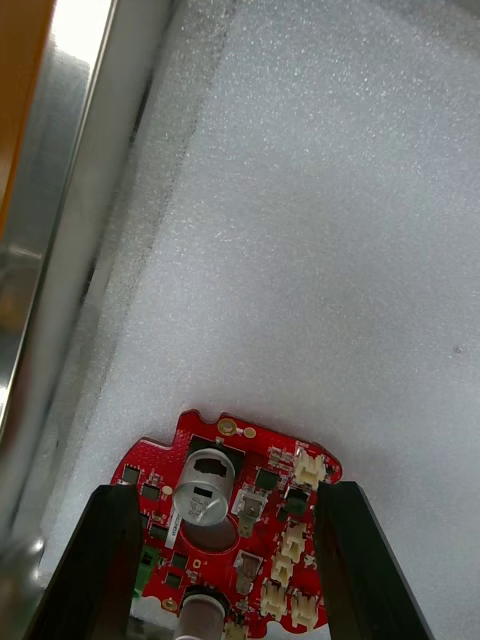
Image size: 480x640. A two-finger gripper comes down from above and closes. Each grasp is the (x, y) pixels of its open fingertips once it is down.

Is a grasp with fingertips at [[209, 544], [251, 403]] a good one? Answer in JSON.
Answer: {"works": true}

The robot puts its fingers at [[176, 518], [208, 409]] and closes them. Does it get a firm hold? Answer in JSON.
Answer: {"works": true}

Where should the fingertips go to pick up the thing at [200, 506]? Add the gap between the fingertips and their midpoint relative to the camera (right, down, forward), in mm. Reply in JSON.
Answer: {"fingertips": [[149, 452], [268, 494]], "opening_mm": 38, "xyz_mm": [-7, 49, 119]}

